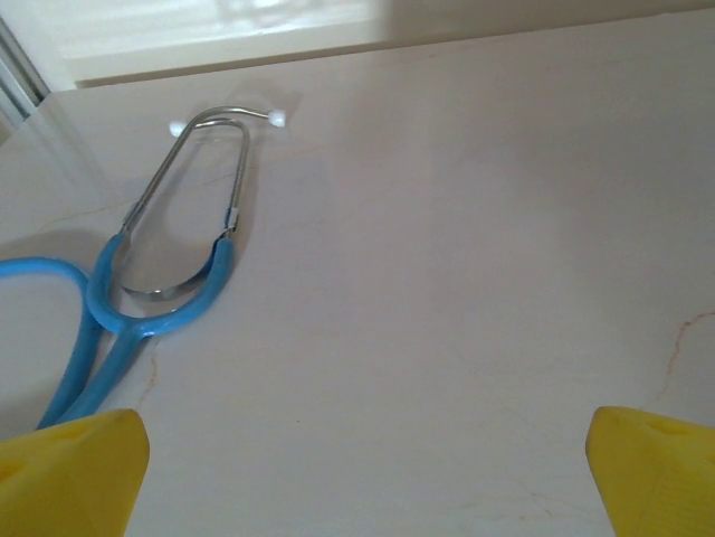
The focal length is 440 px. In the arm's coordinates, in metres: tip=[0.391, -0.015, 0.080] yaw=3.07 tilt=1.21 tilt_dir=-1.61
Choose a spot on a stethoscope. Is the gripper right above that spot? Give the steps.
Stethoscope: at (169, 322)
Going straight down, the gripper lands at: (383, 516)
Error right in the picture ≈ -0.092 m
Error up in the picture ≈ 0.076 m
Picture right, in the arm's axes = (cos(yaw), sin(yaw)) = (cos(3.07), sin(3.07)) = (-0.997, 0.072)
Picture up, in the arm's axes = (-sin(yaw), cos(yaw)) = (-0.072, -0.997)
Move = error right × picture right + error up × picture up = -0.092 × (-0.997, 0.072) + 0.076 × (-0.072, -0.997) = (0.086, -0.082) m
Target = tip + move = (0.391, -0.015) + (0.086, -0.082) = (0.477, -0.097) m
Distance to move = √(0.086² + (-0.082)²) = 0.119 m
Lined up (within 0.02 m)? 0.119 ≥ 0.02, so no
